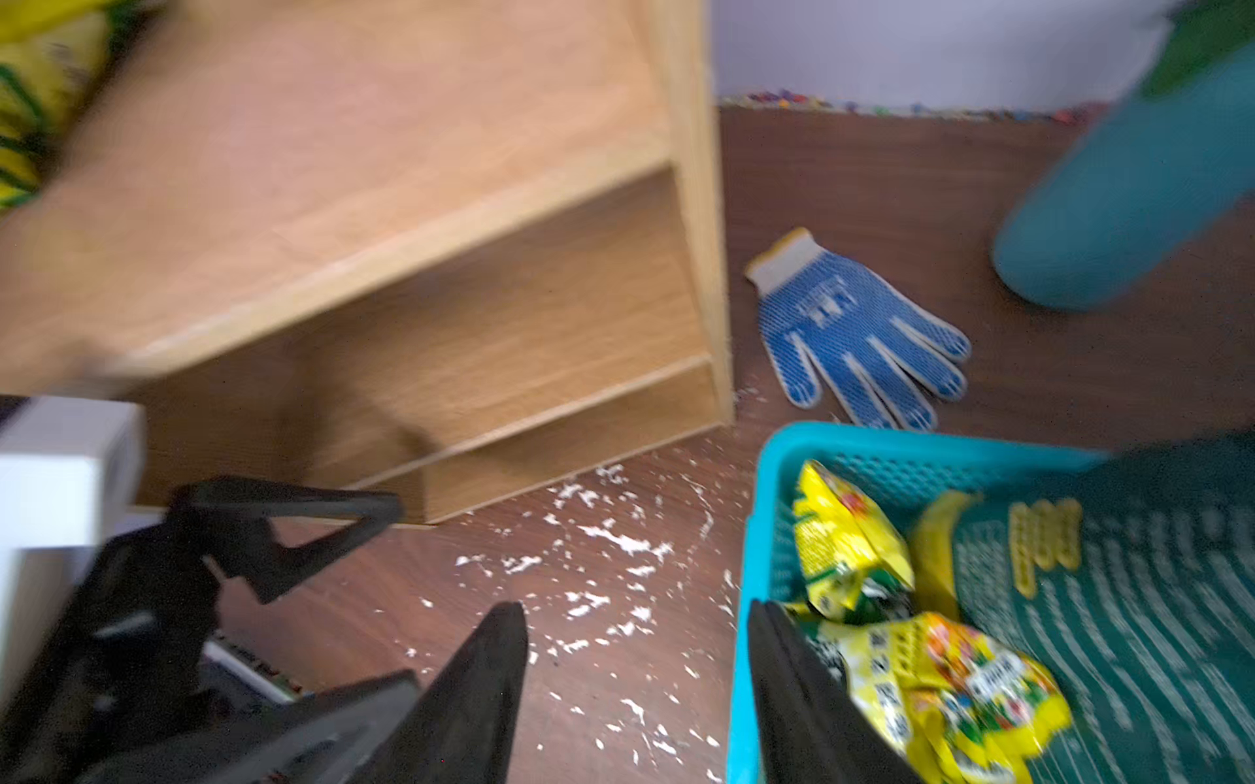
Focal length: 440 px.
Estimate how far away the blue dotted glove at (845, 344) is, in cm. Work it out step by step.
Physical span ≈ 13.8 cm
Edge pixels: (803, 407), (887, 283)
Span in pixels = √((887 - 803)² + (407 - 283)²) = 150 px
Distance = focal length · physical span / span in pixels = 440 · 13.8 / 150 = 40.5 cm
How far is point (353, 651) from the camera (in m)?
0.421
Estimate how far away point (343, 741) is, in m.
0.144
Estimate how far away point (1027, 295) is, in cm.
37.3
